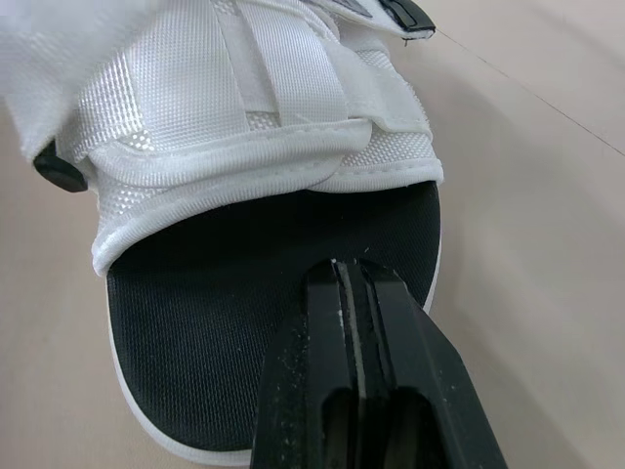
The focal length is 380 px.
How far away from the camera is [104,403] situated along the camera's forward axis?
0.311ft

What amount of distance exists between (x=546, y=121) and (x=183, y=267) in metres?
0.146

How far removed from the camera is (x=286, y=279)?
97 millimetres

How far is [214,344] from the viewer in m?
0.089

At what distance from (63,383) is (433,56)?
18.4 centimetres

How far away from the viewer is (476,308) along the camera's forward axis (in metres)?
0.108

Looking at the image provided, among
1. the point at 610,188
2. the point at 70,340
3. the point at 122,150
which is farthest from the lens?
the point at 610,188

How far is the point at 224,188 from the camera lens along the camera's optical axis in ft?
0.266

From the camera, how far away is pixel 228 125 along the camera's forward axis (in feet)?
0.269

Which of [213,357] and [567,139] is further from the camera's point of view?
[567,139]

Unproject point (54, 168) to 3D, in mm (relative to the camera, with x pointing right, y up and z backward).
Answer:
(-57, 15, -84)

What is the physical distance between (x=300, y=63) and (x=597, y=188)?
0.112m

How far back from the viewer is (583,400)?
0.317ft

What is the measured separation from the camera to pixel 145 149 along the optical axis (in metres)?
0.080

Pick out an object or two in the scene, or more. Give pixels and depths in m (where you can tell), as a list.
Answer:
- footbed [243, 321]: 0.092 m
- white mesh straps [243, 136]

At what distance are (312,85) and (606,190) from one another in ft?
0.366

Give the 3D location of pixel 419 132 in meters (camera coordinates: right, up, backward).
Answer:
(0.031, 0.030, -0.113)

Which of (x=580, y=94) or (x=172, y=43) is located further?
(x=580, y=94)
